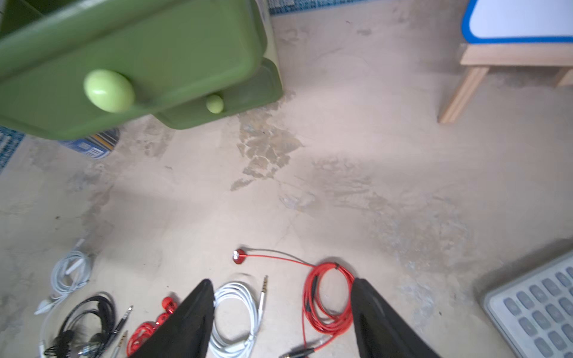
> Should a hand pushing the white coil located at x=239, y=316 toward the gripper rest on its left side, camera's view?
Yes.
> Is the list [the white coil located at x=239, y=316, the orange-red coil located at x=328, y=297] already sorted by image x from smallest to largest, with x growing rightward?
Yes.
